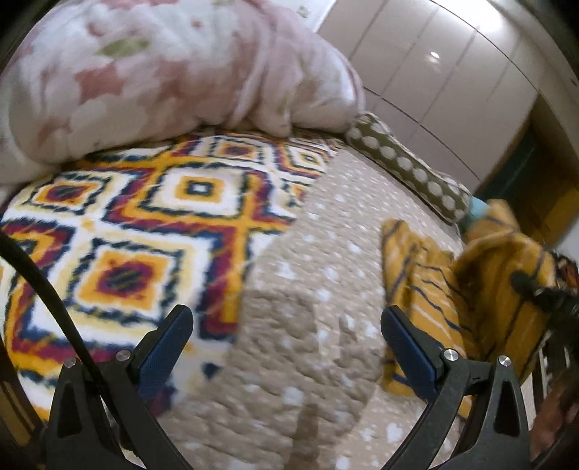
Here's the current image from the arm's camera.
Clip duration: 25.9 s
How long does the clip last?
The clip lasts 25.9 s.
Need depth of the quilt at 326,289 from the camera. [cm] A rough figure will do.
19
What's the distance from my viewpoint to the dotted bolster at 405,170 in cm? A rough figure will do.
50
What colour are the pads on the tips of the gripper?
The gripper's pads are dark blue.
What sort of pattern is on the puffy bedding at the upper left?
Pale pink flowers with leaves
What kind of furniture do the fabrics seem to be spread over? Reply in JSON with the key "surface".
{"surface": "bed"}
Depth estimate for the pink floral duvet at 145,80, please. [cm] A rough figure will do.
14
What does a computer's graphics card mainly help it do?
Render images and video
